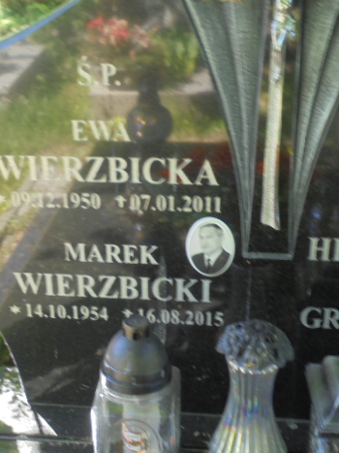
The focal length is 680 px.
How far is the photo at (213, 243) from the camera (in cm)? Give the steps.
Edges: (210, 216), (210, 277)
Actual span ≈ 10.5 cm
Span in pixels = 277 - 216 = 61 px
Distance = focal length * actual span / span in pixels = 680 * 10.5 / 61 = 117.0 cm
